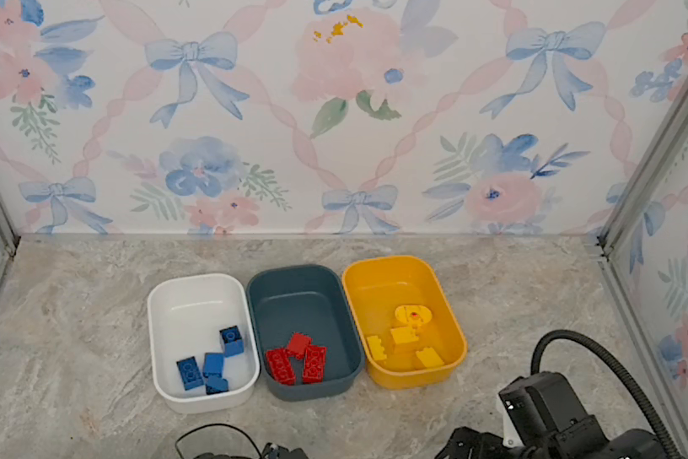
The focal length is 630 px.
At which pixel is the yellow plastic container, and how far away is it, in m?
(409, 332), 1.052 m
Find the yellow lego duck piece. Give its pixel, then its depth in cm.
(410, 319), 107.0 cm
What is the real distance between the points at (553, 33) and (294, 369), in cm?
65.3
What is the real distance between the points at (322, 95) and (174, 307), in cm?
44.1
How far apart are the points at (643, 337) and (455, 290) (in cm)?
35.1
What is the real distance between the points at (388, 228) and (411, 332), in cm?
28.9
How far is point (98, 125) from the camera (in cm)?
107.6
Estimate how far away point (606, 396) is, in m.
1.017
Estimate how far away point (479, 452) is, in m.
0.704
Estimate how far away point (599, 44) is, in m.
0.965
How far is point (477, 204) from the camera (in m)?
1.214
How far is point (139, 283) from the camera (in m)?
1.163
